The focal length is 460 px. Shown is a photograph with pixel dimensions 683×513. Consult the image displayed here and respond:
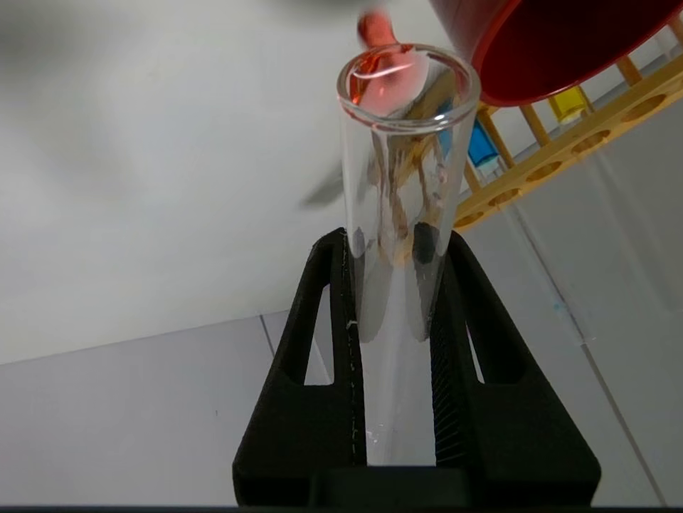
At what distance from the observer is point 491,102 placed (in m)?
0.166

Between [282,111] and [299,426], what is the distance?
0.231m

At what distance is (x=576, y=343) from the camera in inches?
18.32

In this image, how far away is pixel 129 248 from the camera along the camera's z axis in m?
0.371

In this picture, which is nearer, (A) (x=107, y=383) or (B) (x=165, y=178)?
(B) (x=165, y=178)

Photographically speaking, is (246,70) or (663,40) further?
(663,40)

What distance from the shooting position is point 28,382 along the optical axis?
20.51 inches

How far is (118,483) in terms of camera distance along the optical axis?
1.736 ft

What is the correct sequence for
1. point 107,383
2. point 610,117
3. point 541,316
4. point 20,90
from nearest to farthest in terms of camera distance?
point 20,90 → point 610,117 → point 541,316 → point 107,383

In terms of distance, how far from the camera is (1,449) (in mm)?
483

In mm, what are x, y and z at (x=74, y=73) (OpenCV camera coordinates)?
(-114, -78, 200)

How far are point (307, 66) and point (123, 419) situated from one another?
0.496 m

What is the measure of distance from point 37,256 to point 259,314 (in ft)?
1.424

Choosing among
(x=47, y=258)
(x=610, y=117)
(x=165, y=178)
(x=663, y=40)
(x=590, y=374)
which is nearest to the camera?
(x=610, y=117)

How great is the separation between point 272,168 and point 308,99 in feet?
0.242

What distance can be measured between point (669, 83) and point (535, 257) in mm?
288

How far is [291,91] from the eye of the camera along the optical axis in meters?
0.267

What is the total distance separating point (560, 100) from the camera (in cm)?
26.0

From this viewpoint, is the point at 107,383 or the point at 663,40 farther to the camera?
the point at 107,383

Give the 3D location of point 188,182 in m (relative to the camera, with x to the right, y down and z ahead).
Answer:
(-0.103, -0.050, 0.315)

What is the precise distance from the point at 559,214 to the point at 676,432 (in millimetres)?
225

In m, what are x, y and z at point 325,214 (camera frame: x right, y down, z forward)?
(-0.016, -0.041, 0.460)

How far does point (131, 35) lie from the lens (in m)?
0.194
